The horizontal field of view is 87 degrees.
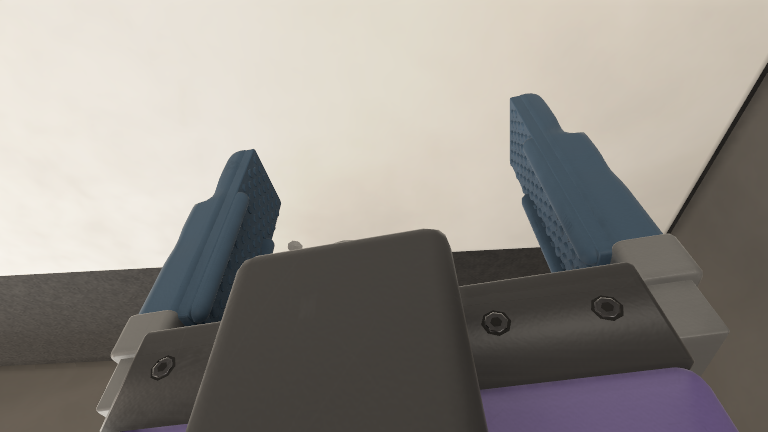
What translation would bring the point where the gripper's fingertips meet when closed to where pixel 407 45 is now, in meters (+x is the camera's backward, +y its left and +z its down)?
(-0.132, -0.016, -0.098)

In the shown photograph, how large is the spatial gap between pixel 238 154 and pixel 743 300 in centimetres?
155.7

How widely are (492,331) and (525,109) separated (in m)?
0.091

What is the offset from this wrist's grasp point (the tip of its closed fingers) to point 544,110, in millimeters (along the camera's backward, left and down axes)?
(27, -51, -10)

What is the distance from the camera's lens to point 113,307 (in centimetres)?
173.1

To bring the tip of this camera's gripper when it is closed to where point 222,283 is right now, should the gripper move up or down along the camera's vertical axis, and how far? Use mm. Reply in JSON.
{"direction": "down", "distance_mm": 43}

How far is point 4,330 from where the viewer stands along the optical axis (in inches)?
72.09

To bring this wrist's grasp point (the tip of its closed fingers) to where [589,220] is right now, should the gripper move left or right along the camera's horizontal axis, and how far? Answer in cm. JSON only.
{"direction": "right", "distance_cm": 4.7}

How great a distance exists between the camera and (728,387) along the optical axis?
127.0cm

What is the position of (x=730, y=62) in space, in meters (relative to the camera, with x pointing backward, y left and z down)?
(-0.302, -0.259, -0.115)

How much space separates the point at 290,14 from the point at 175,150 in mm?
157

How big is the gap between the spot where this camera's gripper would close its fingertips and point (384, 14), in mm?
163

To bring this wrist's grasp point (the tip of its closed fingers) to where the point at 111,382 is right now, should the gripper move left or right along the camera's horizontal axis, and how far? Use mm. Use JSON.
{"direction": "left", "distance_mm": 59}

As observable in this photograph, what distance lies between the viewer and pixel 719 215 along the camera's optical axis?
1268mm

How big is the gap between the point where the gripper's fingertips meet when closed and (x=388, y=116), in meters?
0.179

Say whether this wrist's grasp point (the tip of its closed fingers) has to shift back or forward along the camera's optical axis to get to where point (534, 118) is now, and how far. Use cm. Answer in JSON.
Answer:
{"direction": "back", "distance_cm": 2.9}

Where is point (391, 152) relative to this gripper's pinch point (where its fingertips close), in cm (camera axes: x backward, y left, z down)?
(-19.3, -0.6, -3.1)

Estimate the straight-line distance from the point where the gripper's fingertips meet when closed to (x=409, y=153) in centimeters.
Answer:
19.8

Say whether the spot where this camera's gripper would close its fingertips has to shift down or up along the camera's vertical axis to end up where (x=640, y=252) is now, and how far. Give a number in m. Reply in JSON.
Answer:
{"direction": "down", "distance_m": 0.031}

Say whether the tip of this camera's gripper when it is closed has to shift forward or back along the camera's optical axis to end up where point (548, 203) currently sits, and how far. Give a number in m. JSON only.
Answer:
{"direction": "back", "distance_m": 0.040}
